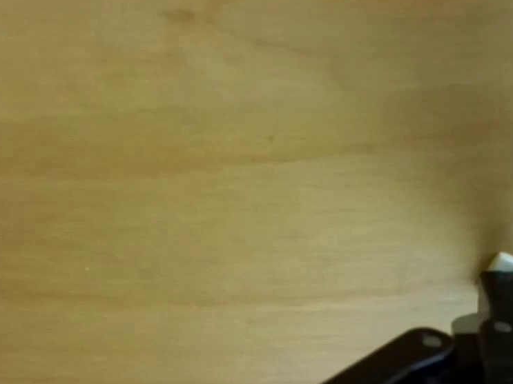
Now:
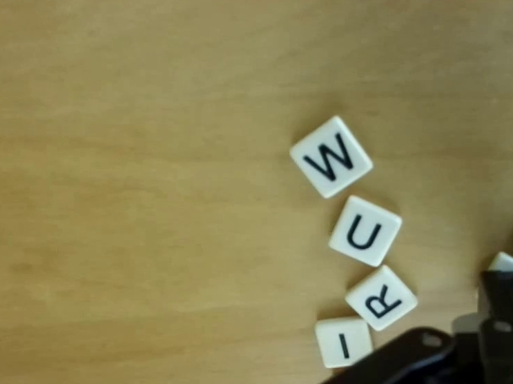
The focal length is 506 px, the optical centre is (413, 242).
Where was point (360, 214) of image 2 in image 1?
out of view
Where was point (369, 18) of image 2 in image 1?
out of view
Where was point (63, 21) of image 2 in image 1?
out of view
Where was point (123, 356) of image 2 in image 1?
[293, 155]
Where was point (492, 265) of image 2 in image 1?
moved
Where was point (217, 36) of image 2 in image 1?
out of view
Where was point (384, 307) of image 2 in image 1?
out of view
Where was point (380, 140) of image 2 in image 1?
out of view
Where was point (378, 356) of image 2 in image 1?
on the gripper
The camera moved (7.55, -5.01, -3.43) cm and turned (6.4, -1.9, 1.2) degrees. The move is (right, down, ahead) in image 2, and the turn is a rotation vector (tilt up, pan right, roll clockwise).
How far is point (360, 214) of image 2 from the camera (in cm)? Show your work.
In image 1: out of view, so can't triangulate
Depth ≈ 15.9 cm
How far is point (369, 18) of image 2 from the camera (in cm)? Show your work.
In image 1: out of view, so can't triangulate
Depth ≈ 14.0 cm
